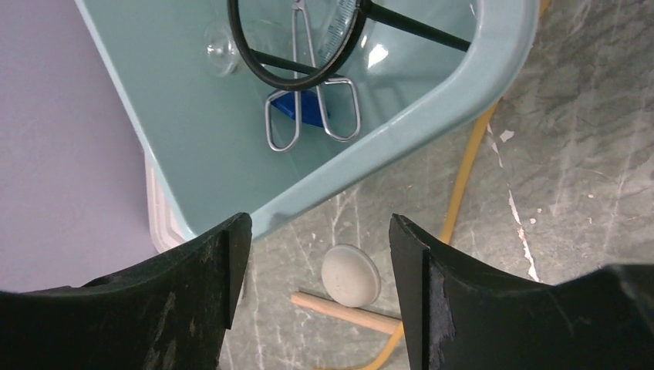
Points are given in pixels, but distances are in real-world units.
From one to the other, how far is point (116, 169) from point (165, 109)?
0.38m

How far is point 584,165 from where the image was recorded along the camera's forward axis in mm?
200

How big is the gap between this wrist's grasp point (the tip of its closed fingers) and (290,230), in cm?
22.6

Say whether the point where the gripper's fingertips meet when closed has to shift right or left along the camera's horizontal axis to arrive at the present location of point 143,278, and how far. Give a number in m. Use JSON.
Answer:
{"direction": "left", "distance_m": 0.039}

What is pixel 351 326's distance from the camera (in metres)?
0.35

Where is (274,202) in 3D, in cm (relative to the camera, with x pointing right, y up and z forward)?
(-2.7, -0.9, 15.3)

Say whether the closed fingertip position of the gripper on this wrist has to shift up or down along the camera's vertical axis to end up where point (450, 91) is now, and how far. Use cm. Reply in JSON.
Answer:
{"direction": "up", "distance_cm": 4.5}

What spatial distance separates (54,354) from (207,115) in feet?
0.71

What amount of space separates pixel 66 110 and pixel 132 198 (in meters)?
0.16

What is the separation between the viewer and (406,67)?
247 mm

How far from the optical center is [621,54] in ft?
0.59

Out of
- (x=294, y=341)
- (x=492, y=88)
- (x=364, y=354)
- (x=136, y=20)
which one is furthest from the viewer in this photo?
(x=294, y=341)

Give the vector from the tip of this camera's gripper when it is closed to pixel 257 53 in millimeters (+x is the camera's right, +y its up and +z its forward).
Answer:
(-35, 89, 30)

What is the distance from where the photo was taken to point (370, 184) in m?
0.29

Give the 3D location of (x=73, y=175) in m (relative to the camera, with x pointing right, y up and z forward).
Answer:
(-0.380, 0.012, 0.485)

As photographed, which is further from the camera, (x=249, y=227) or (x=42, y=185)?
(x=42, y=185)

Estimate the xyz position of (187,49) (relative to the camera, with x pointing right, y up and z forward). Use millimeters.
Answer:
(-113, 104, 259)

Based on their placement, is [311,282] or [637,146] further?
[311,282]

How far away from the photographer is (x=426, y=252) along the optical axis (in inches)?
3.84

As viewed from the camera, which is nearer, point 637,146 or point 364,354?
point 637,146

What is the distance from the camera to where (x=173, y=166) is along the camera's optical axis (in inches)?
8.44

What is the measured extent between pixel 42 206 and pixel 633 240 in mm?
628

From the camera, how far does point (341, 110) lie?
28.8 cm

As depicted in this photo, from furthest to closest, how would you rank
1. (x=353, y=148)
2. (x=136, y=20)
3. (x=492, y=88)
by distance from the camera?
(x=136, y=20) → (x=353, y=148) → (x=492, y=88)

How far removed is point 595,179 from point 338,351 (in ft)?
0.97

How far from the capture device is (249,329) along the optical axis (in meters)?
0.47

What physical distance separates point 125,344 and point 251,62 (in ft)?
0.45
